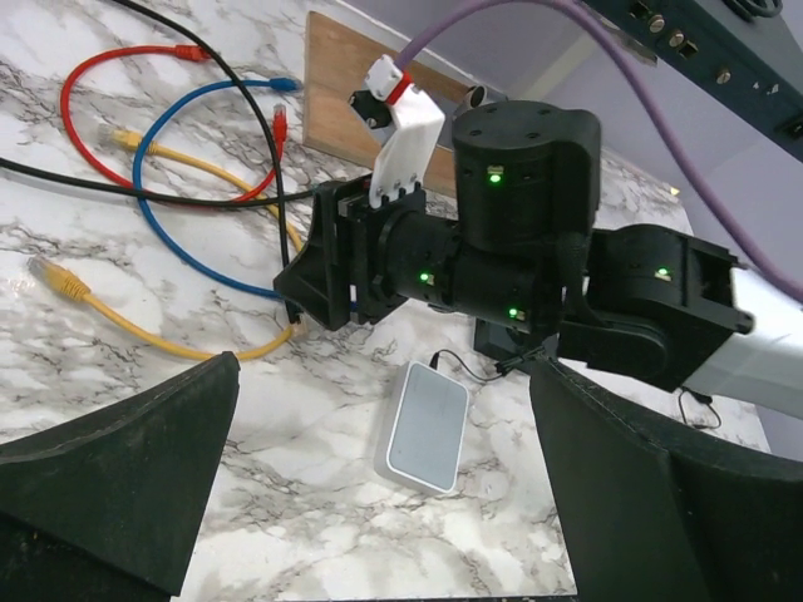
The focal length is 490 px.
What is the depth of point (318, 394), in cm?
40.9
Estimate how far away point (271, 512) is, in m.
0.352
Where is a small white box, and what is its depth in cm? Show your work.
Pixel: (422, 432)
Opposite edges: (412, 487), (436, 370)
Size in pixels = √((436 − 412)² + (487 − 370)²) = 119 px
True size ≈ 10.5 cm
Distance from the camera = focal length × true size / size in pixels = 490 × 10.5 / 119 = 43.2 cm
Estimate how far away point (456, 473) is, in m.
0.421
